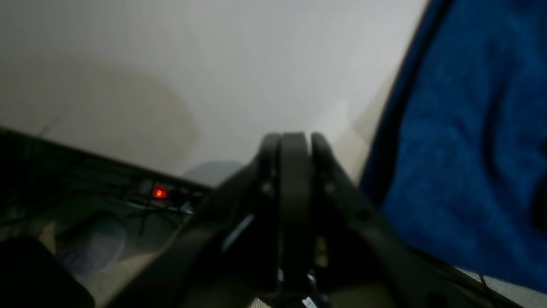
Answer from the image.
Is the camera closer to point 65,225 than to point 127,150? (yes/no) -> No
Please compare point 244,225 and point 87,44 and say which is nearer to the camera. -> point 244,225
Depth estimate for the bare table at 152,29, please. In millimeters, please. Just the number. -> 151
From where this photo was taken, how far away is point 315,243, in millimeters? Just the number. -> 93
